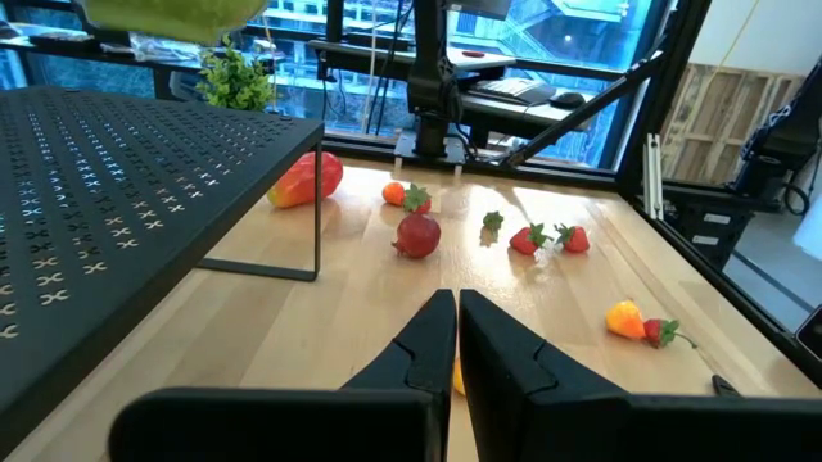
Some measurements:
Q: How far ahead of the fingertips, along the approach axis, is the red fruit at (418,230)? [metres] Just the number.
A: 0.328
Q: alignment move for the red strawberry at (660,329)? [metres] Just the number. Count right and down as positive.
A: [+0.211, +0.151]
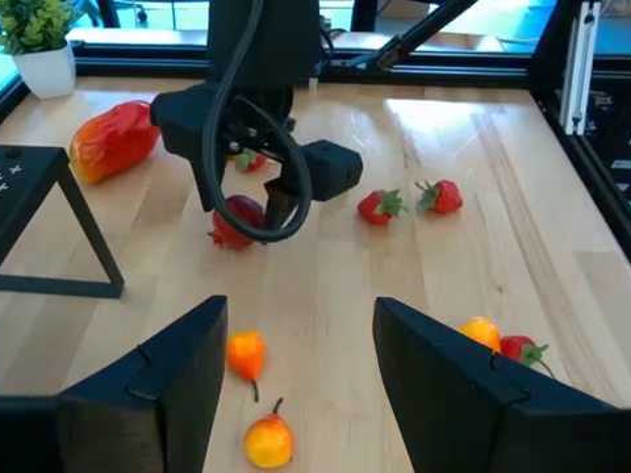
Q: How far ahead of the fingertips, along the approach axis, is the small orange pear-shaped fruit at (270,438)? [metres] Just the number.
A: 0.112
Q: alignment move for the small orange pear-shaped fruit at (270,438)? [metres] Just the number. Count right and down as positive.
A: [-0.004, +0.152]
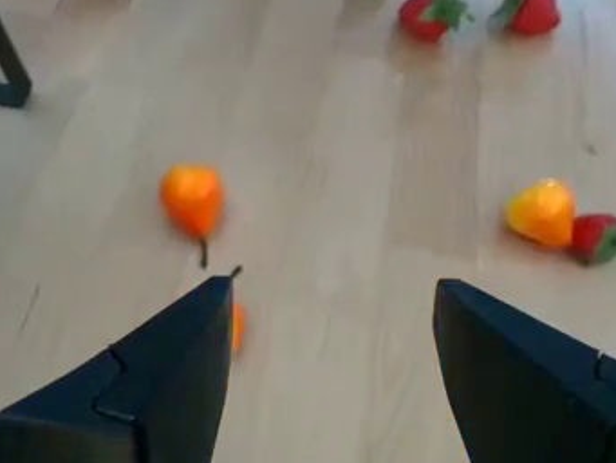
Q: How far ahead of the fingertips, along the approach axis, is the strawberry at (528,15)? [metres] Just the number.
A: 0.295
Q: alignment move for the strawberry at (528,15)? [metres] Just the number. Use signs: + is right and down.
A: [+0.149, -0.040]
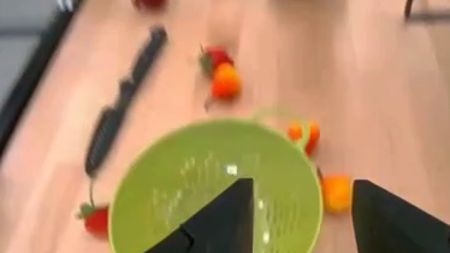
Q: How far ahead of the fingertips, along the approach axis, is the lime-green bowl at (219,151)? [metres] Just the number.
A: 0.209
